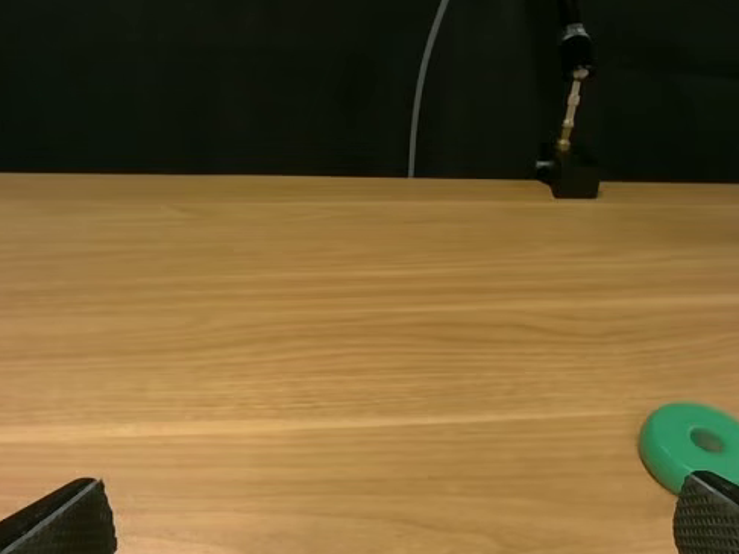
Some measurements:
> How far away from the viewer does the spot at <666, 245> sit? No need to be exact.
51 centimetres
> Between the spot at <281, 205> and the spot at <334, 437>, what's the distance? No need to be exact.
29 centimetres
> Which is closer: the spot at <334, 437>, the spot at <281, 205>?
The spot at <334, 437>
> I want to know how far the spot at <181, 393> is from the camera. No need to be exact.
32 centimetres
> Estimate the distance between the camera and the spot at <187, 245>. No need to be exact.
47 centimetres
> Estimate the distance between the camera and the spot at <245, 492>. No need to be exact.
27 centimetres
